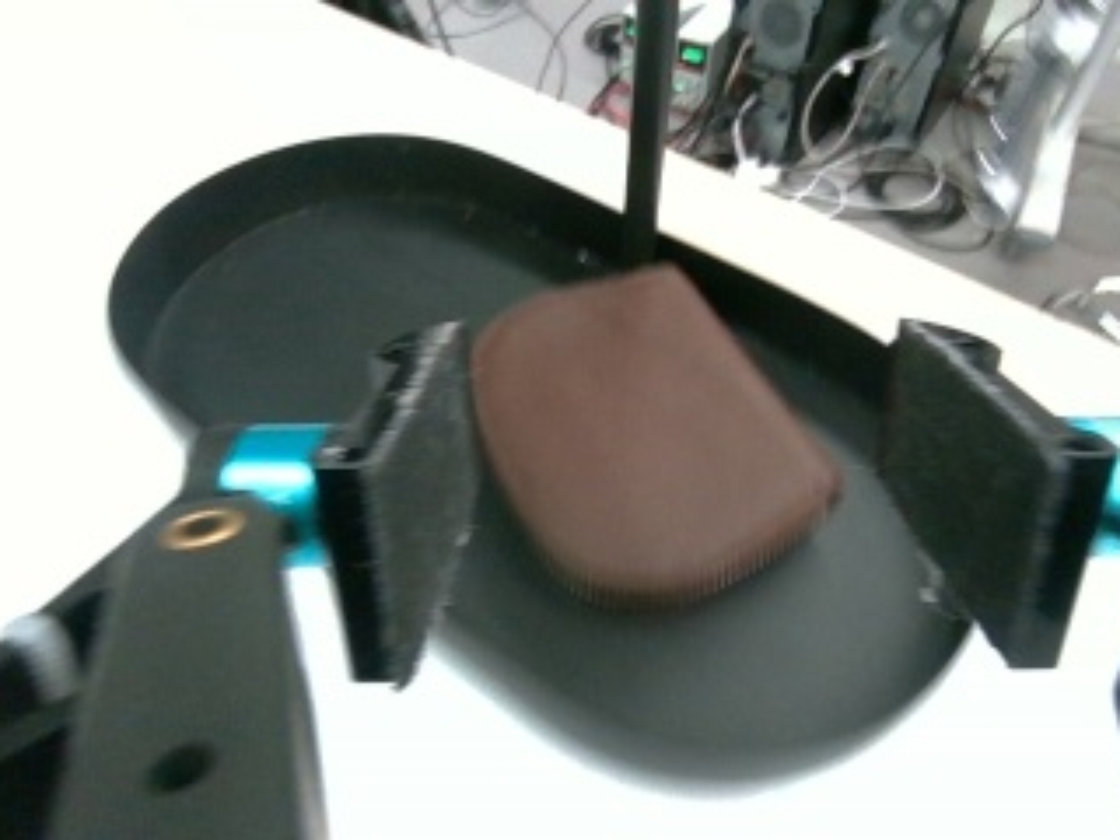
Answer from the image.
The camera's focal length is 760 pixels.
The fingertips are 105 millimeters off the tabletop.
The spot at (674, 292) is 32 millimeters above the tabletop.
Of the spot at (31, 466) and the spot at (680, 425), the spot at (31, 466) is lower.
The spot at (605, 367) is 32 millimeters above the tabletop.
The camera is 195 millimeters above the tabletop.
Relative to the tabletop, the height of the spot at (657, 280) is 33 millimeters.
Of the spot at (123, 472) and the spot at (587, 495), the spot at (123, 472) is lower.
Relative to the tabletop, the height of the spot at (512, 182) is 25 millimeters.
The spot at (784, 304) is 30 millimeters above the tabletop.
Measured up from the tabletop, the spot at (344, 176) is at 16 millimeters.
